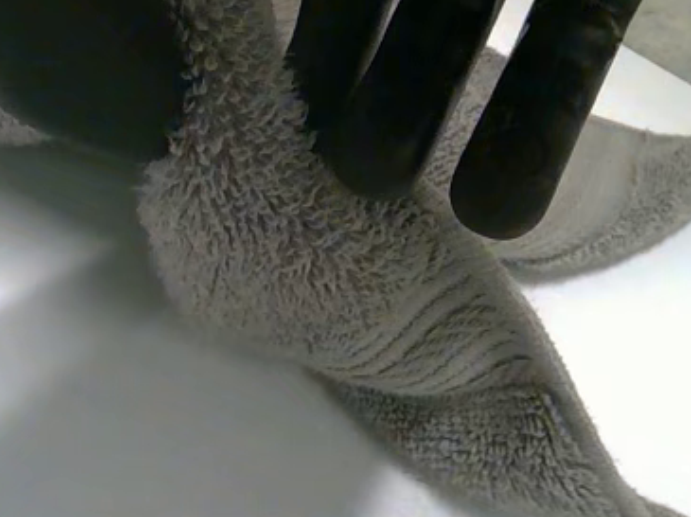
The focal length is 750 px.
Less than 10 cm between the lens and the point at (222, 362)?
no
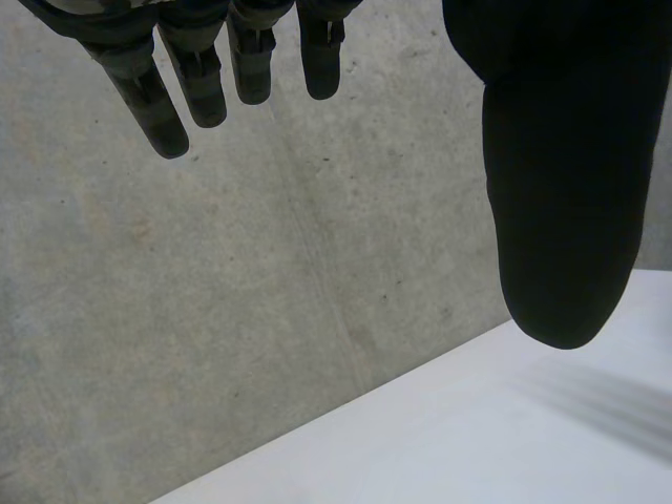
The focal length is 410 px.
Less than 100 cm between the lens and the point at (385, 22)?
yes
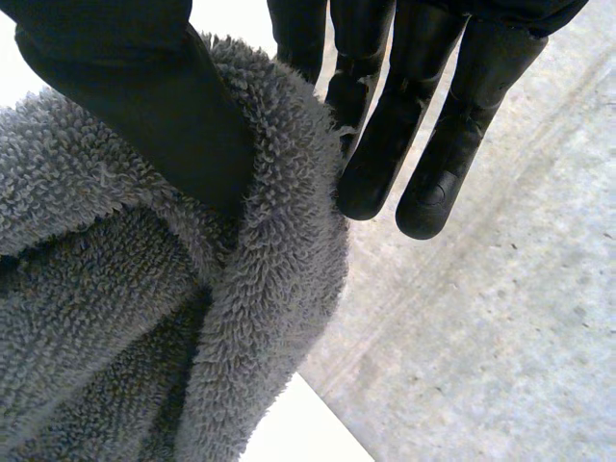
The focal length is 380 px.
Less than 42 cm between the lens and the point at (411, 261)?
no
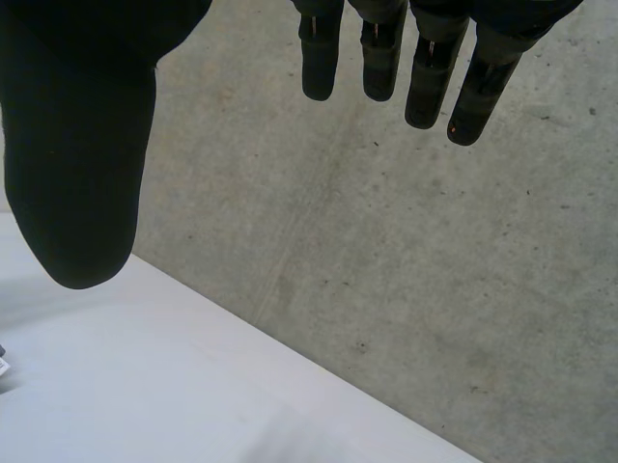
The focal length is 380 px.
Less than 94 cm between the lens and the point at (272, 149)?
yes
